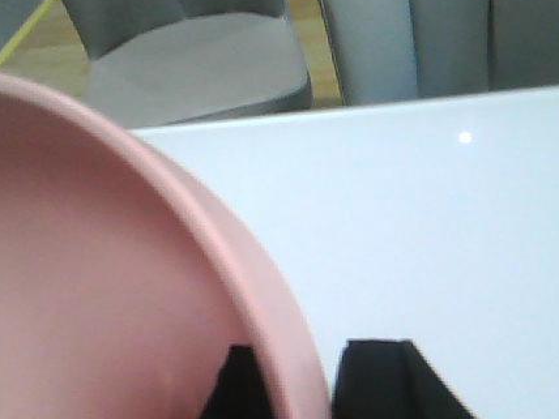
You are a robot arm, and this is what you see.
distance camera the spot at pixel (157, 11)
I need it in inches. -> 58.0 in
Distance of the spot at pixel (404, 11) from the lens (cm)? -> 95.3 cm
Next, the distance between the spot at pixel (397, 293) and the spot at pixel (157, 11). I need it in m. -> 1.215 m
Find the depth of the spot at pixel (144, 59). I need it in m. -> 1.401 m
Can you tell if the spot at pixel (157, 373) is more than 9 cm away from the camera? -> yes
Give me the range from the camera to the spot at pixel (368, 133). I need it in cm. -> 55.7 cm
